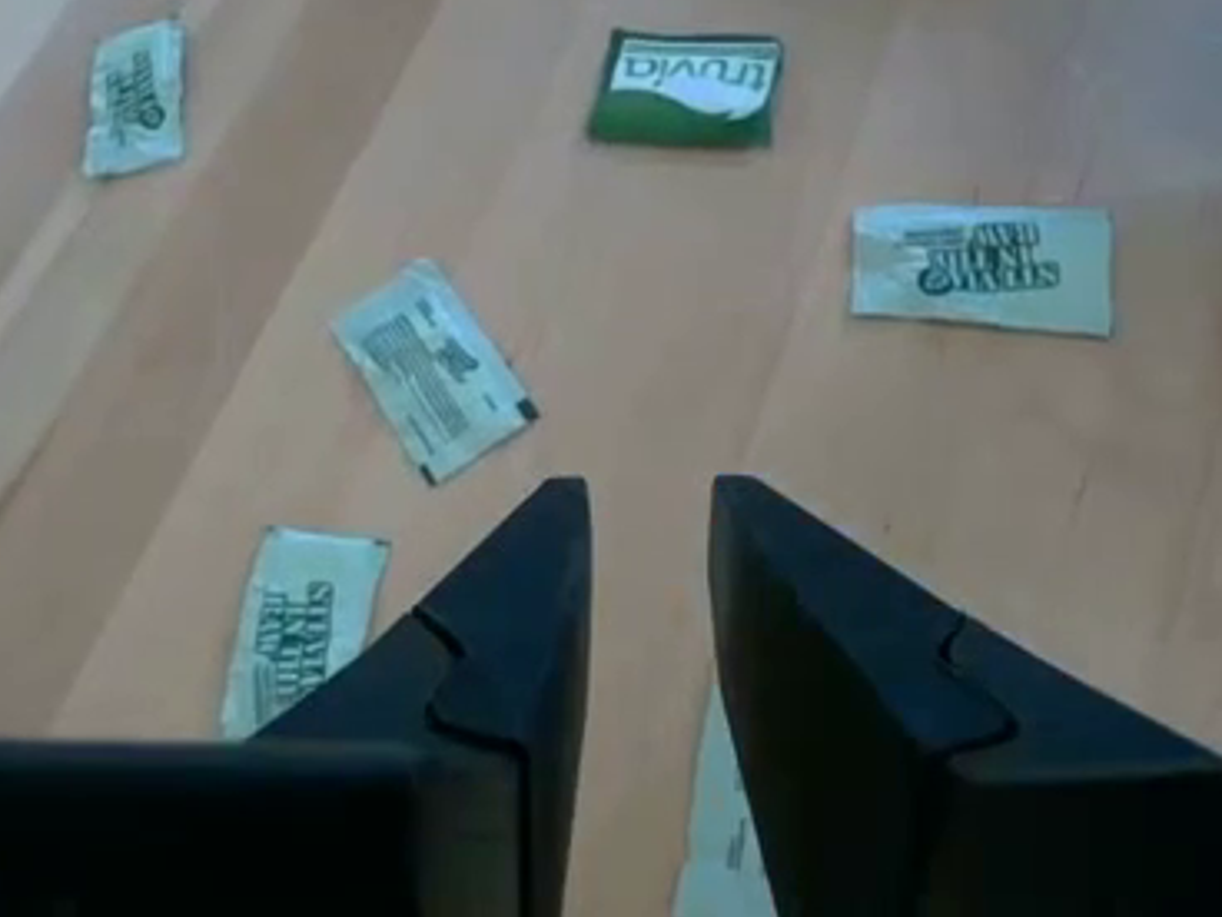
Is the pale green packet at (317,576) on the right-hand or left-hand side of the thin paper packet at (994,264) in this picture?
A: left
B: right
A: left
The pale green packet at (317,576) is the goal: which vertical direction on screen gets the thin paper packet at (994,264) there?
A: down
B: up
A: down
